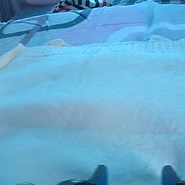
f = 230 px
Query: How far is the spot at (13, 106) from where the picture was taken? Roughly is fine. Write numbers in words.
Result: two hundred seventy-three millimetres
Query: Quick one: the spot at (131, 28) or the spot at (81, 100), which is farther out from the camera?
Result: the spot at (131, 28)
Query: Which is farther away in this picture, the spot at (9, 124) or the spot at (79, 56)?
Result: the spot at (79, 56)
